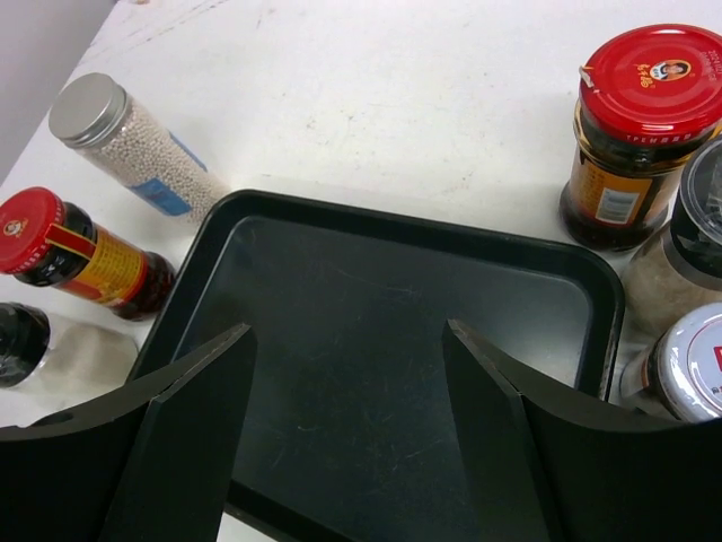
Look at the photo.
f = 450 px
How far left or right should I steer the arm to line up with the blue label located at 151,191?
[A] right 0.167 m
[B] left 0.167 m
Answer: [B] left 0.167 m
Is the black lid located at 24,324 within a radius of 0.4 m around the gripper fingertips?
[A] Yes
[B] No
Answer: [A] Yes
Is the blue label located at 151,191 still farther away than 0.5 m along the line the tool tip is pointing?
[A] No
[B] Yes
Answer: [A] No
Robot, how far are your fingertips from the red-lidded jar located at 650,87?
[A] 0.339 m
[B] 0.180 m
Answer: [B] 0.180 m
Along the gripper's pointing direction, how far is the fingertip plane from the black tray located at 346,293?
[A] 0.049 m
[B] 0.139 m
[C] 0.029 m
[D] 0.083 m
Answer: [B] 0.139 m
